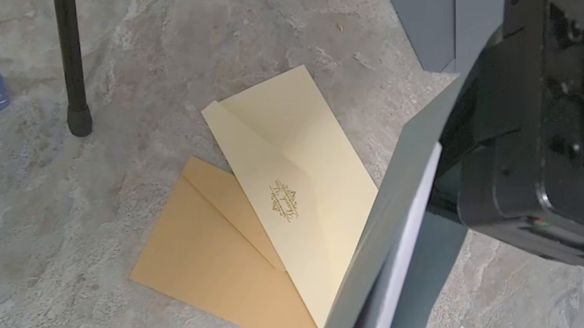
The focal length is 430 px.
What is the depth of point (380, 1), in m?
0.457
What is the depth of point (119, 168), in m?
0.365
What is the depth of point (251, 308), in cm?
35.6
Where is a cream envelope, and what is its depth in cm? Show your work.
Pixel: (299, 169)
Endpoints: (259, 220), (362, 164)
Size in pixels = √((362 − 259)² + (220 − 164)²) = 117 px
Physical size ≈ 10.5 cm
Distance from the camera = focal length × physical size ÷ size in pixels = 430 × 10.5 ÷ 117 = 38.6 cm
